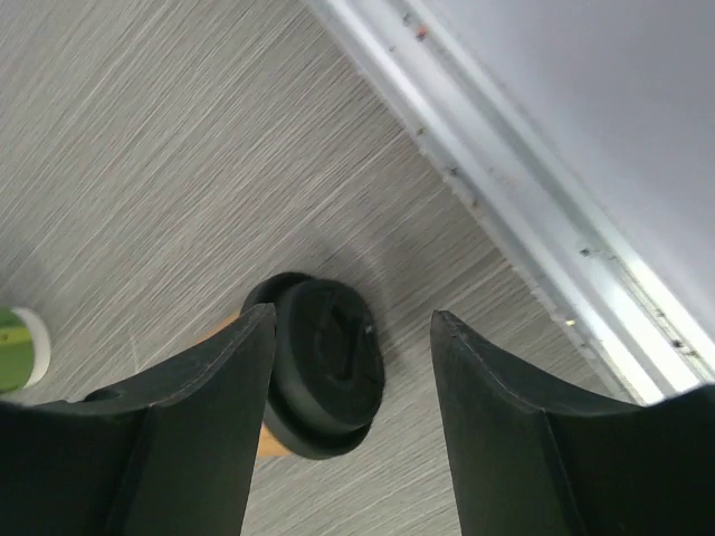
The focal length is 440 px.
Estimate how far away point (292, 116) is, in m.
0.26
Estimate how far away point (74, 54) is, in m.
0.31
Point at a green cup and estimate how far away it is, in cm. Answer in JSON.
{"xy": [24, 329], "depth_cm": 31.3}
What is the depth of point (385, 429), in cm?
24.8
